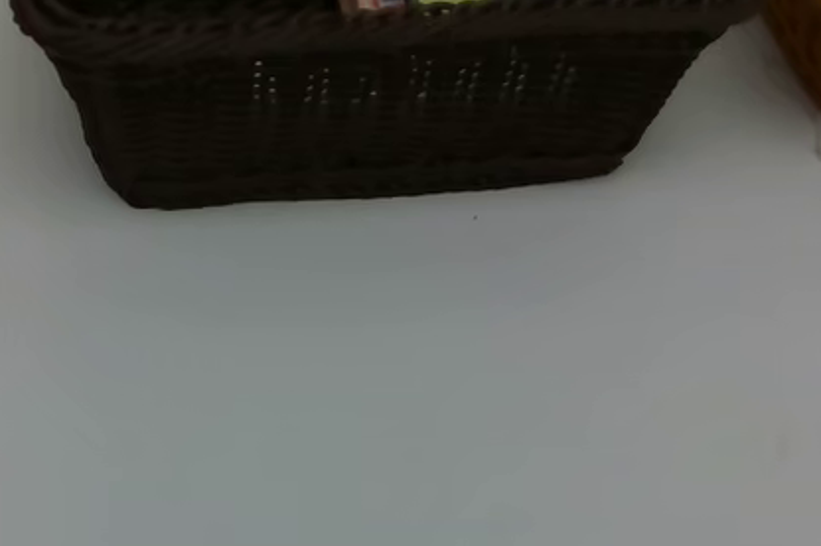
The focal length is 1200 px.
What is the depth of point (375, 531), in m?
0.427
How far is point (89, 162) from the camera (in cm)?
54.2
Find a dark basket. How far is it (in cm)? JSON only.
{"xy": [373, 115], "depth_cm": 48.5}
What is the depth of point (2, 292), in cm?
49.7
